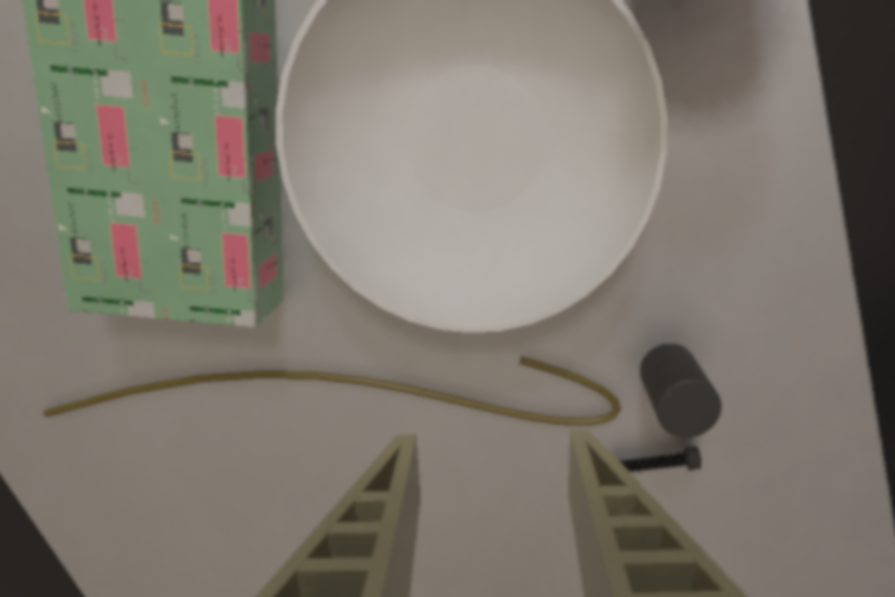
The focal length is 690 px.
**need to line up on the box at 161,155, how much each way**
left 16.5 cm / up 1.5 cm

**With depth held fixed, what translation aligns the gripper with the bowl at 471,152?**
left 0.9 cm / up 1.0 cm

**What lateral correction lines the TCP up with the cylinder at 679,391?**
right 10.5 cm

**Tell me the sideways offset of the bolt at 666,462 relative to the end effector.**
right 11.6 cm

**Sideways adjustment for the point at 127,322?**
left 22.8 cm

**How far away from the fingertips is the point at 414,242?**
about 29.0 cm

